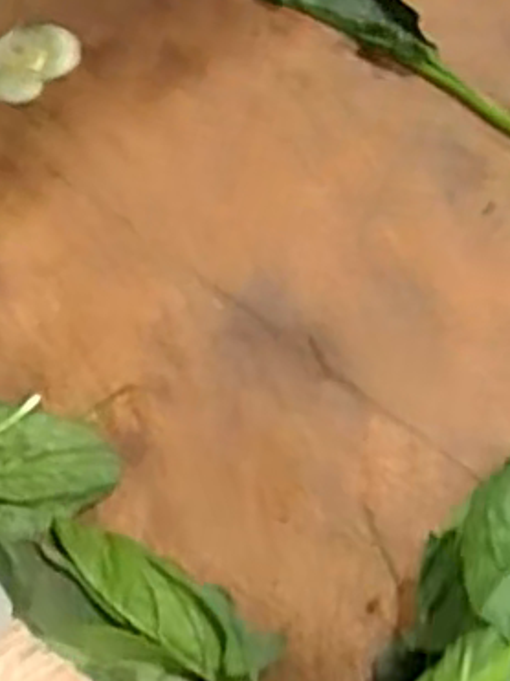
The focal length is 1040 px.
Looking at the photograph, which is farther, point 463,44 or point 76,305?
point 463,44

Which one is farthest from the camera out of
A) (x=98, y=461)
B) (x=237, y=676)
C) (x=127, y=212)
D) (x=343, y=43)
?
(x=343, y=43)

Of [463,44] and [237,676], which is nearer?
[237,676]

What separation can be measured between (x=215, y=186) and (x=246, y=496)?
146 millimetres

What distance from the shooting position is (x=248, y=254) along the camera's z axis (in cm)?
46.3

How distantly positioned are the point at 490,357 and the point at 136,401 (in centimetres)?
15.0

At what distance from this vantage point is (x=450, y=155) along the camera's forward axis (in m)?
0.493

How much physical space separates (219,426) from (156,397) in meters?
0.029

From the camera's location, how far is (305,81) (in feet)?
1.663

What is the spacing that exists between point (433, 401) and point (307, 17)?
215 millimetres

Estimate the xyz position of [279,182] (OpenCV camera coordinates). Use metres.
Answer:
(0.011, -0.074, 0.479)

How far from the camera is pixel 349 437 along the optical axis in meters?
0.429

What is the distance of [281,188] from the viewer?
0.478 m

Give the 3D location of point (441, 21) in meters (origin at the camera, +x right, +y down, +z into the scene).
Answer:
(0.098, -0.168, 0.538)

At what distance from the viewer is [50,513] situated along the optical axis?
0.406 m

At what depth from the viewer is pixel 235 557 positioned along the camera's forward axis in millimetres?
404

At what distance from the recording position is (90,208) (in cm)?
46.7

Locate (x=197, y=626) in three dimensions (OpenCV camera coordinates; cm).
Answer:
(-2.1, 10.2, 38.4)

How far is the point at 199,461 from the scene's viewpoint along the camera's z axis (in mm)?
419

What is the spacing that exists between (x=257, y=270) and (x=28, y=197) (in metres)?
0.111

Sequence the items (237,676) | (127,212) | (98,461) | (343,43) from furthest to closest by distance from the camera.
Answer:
(343,43)
(127,212)
(98,461)
(237,676)

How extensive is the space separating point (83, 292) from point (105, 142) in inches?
3.09
